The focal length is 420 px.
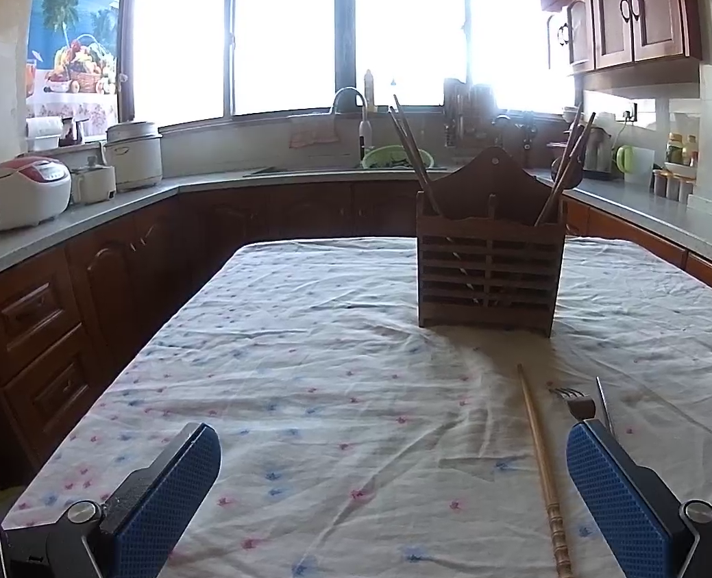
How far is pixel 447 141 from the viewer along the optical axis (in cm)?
182.9

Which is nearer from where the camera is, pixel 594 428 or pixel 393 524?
pixel 594 428

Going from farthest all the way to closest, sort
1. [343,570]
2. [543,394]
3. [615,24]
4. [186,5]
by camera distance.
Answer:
[186,5] > [615,24] > [543,394] > [343,570]

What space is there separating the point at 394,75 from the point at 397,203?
35.44 inches

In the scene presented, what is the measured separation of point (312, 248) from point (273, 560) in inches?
23.33

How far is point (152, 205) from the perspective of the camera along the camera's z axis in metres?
1.408

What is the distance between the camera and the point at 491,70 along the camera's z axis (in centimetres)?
202.3

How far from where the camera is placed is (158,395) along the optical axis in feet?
1.075

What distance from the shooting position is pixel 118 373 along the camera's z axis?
1.183m

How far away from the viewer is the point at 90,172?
51.05 inches

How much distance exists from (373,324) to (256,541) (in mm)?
272

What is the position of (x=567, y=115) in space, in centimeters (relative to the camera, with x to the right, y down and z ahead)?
(111.5, -95.0, 193.9)

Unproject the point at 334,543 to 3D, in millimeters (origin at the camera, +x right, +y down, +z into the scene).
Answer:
(-13, 133, 194)

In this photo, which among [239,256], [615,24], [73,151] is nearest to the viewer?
[239,256]

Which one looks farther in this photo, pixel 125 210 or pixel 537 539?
pixel 125 210

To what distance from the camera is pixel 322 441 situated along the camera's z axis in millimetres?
274

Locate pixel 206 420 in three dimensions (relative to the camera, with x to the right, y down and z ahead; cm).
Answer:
(-11.4, 9.8, 29.6)

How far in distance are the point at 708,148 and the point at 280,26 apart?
2135 millimetres

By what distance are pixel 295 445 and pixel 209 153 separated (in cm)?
215.7

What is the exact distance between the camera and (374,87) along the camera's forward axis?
1.958 metres

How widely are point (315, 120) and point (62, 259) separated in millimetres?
1427

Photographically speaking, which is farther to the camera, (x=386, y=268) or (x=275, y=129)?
(x=275, y=129)

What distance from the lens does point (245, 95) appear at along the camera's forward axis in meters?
2.166
